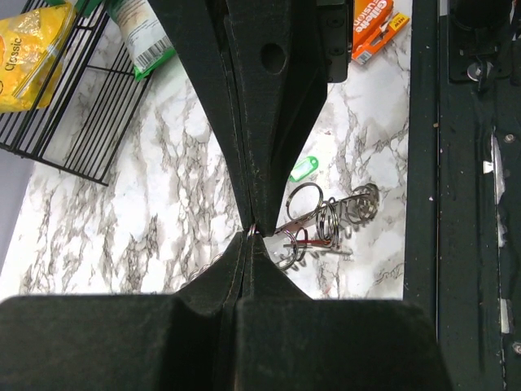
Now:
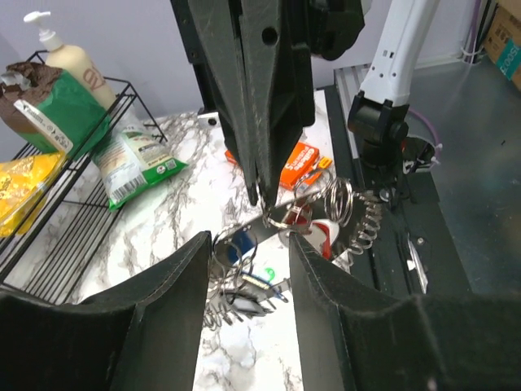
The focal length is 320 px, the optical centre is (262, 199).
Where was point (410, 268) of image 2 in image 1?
[486, 171]
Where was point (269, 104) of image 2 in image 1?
moved
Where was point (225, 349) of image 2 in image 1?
hidden
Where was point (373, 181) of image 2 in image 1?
[462, 51]
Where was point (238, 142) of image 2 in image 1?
moved
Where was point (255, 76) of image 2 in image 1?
moved
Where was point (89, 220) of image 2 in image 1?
[118, 90]
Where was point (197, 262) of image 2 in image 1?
on the gripper
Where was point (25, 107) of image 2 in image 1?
out of view
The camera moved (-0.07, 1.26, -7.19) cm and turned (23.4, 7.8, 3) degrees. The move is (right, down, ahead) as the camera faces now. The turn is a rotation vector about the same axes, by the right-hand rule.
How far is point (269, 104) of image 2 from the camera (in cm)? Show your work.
Match in image 1: it moved, so can't triangulate
Estimated depth ≈ 15.4 cm
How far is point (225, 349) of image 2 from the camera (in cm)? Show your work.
Match in image 1: hidden, so can't triangulate
Estimated depth ≈ 46.8 cm
